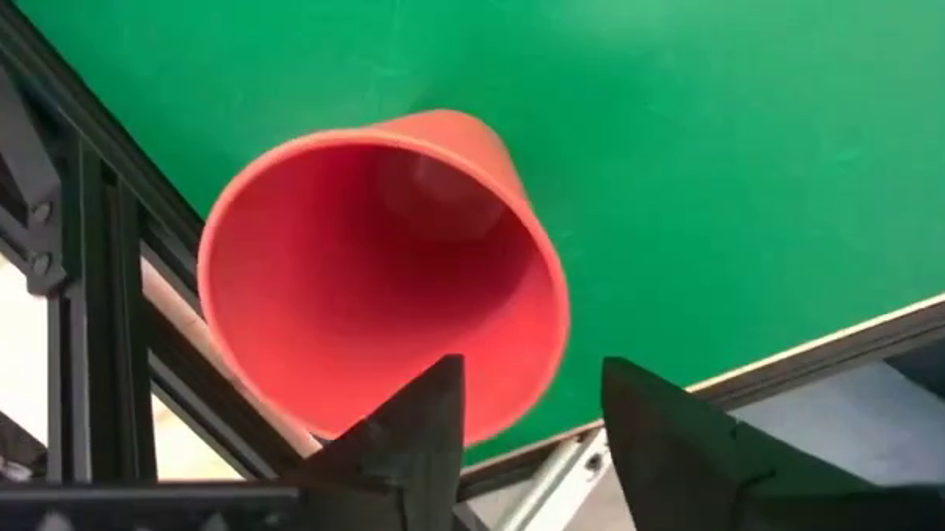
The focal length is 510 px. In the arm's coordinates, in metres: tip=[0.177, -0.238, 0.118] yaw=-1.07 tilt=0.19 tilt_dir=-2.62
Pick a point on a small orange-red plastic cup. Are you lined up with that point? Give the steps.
Small orange-red plastic cup: at (402, 205)
Spot straight below the gripper: (513, 182)
Offset right in the image ≈ -0.048 m
Offset up in the image ≈ -0.010 m
Image right, in the arm's axes = (cos(yaw), sin(yaw)) = (cos(-1.07), sin(-1.07)) = (0.480, -0.877)
Image up, in the arm's axes = (-sin(yaw), cos(yaw)) = (0.877, 0.480)
Move = offset right × image right + offset up × image up = -0.048 × (0.480, -0.877) + (-0.010) × (0.877, 0.480) = (-0.032, 0.037) m
Target = tip + move = (0.177, -0.238) + (-0.032, 0.037) = (0.145, -0.201) m
Length of the move = √((-0.032)² + 0.037²) = 0.049 m
Lined up (within 0.02 m)? 0.049 ≥ 0.02, so no
